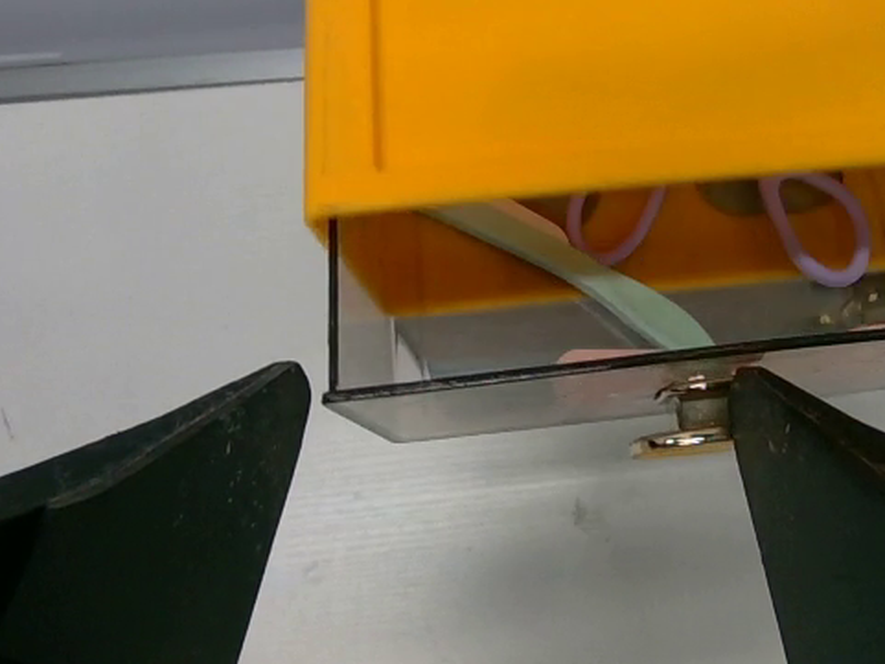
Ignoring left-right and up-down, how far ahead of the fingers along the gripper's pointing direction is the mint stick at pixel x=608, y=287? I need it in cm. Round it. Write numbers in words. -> Five centimetres
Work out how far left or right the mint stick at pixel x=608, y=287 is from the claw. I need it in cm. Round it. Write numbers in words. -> Right by two centimetres
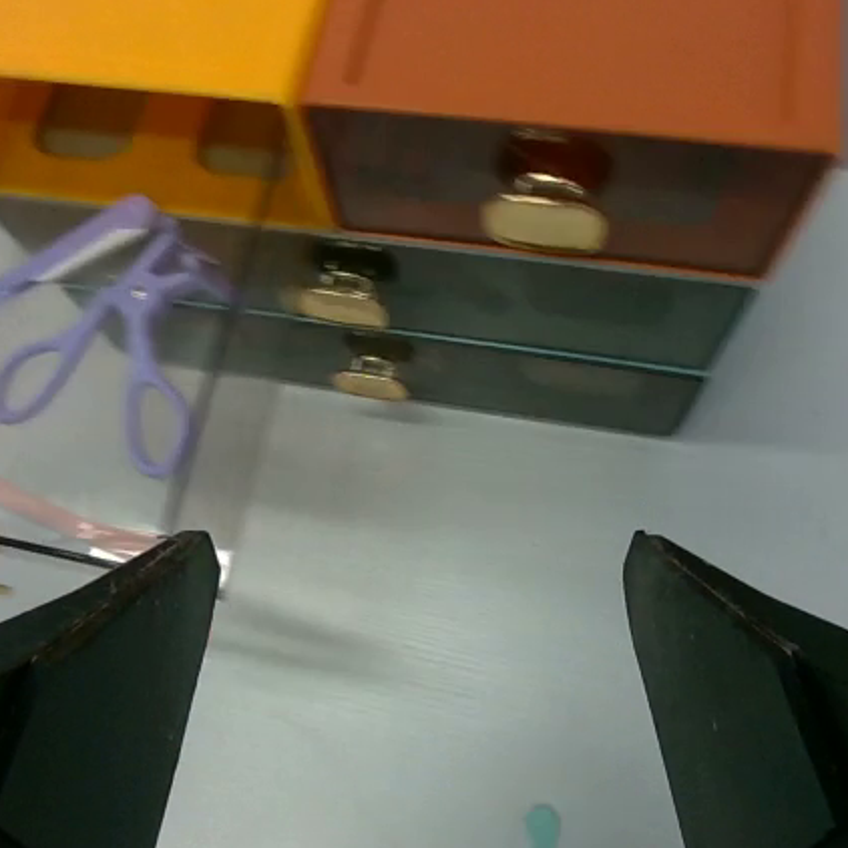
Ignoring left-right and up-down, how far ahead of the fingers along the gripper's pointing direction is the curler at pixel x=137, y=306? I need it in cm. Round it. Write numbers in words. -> Fourteen centimetres
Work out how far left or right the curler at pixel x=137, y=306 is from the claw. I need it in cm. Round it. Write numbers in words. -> Left by ten centimetres
